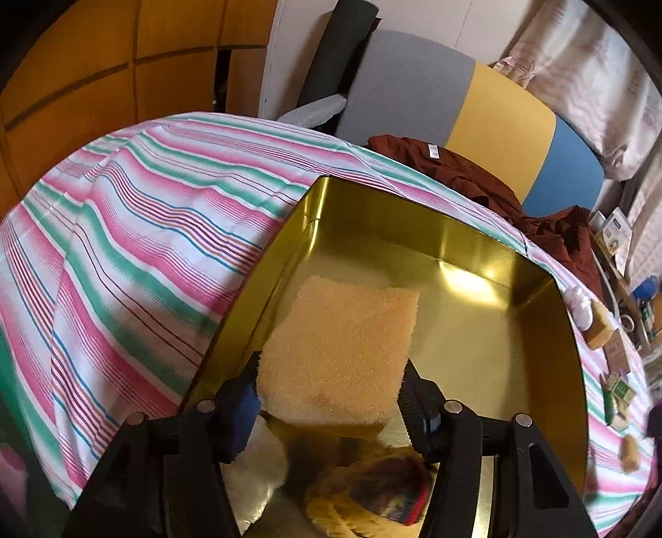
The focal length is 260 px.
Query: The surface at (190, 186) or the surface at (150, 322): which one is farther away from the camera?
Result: The surface at (190, 186).
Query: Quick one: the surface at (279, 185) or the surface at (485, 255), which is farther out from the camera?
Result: The surface at (279, 185).
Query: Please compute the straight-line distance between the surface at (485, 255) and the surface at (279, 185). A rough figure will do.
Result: 0.23 m.
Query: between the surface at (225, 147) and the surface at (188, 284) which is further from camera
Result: The surface at (225, 147).
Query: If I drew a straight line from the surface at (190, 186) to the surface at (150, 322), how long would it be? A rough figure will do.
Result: 0.17 m.
